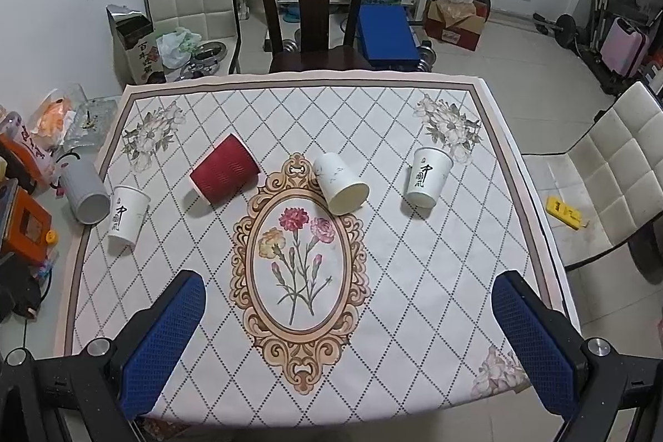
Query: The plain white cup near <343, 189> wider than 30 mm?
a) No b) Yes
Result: b
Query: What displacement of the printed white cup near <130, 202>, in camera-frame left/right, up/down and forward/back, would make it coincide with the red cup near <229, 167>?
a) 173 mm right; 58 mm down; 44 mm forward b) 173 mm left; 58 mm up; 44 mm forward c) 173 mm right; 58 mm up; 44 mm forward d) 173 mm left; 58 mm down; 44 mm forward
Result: c
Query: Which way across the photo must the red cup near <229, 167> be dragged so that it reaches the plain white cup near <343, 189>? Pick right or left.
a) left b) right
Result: b
